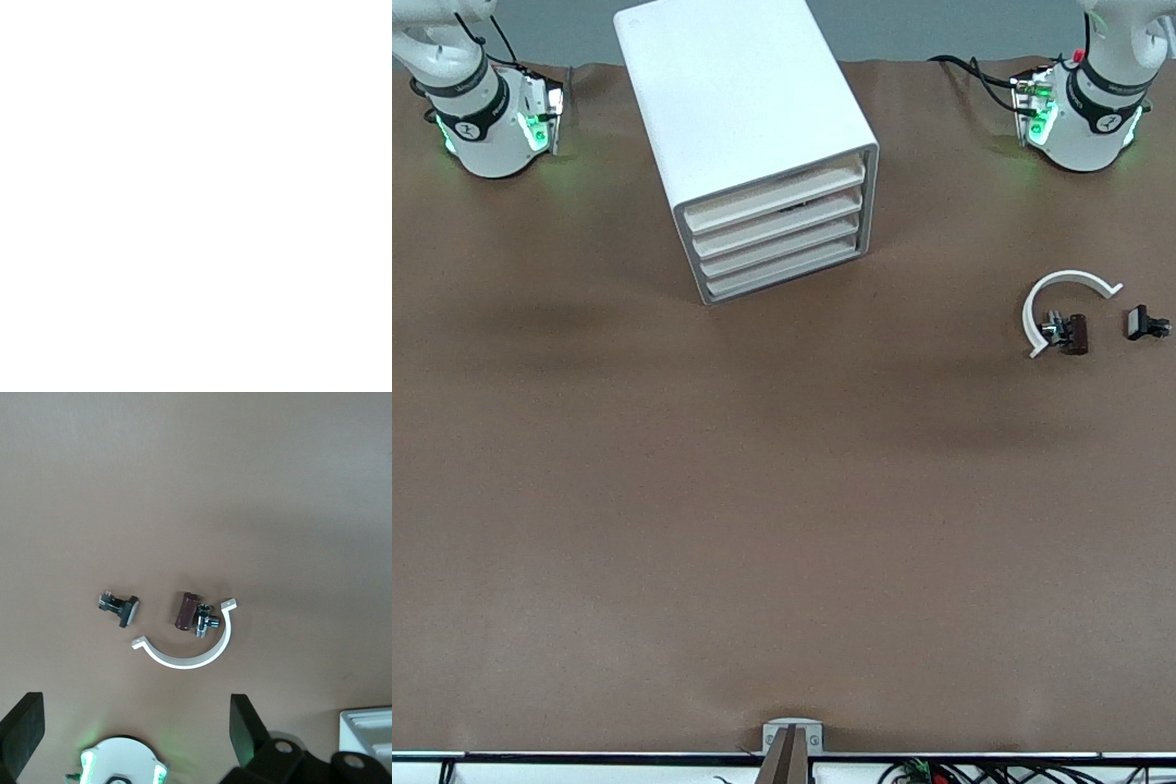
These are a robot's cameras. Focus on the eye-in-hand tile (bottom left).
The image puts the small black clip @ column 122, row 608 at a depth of 0.54 m.
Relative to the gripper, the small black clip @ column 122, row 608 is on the left.
